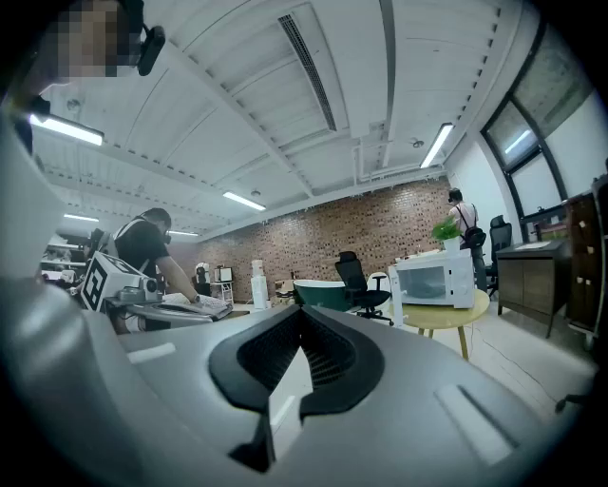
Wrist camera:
| sensor-to-point column 233, row 176 distance | 260 cm |
| how much farther point column 255, row 240 is than point column 219, row 175 | 182 cm |
| point column 395, row 228 depth | 288 cm |
| nearest to cam (point column 346, row 253|point column 212, row 123) | point column 212, row 123 |
| point column 253, row 135 distance to camera | 158 cm |
| range point column 395, row 228 to point column 212, row 123 | 379 cm |
